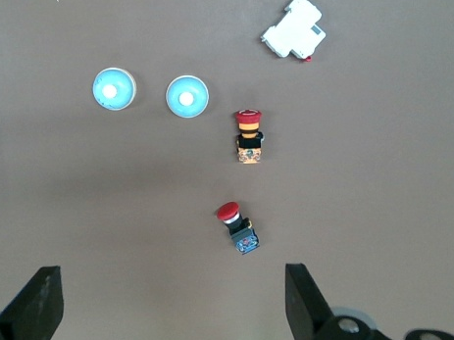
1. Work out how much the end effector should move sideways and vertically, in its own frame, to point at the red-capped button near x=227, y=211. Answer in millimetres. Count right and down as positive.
(61, 111)
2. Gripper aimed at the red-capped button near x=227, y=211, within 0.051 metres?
No
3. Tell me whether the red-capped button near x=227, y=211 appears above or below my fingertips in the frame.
Above
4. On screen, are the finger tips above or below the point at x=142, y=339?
Above
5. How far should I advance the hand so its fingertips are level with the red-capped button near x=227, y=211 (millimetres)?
421
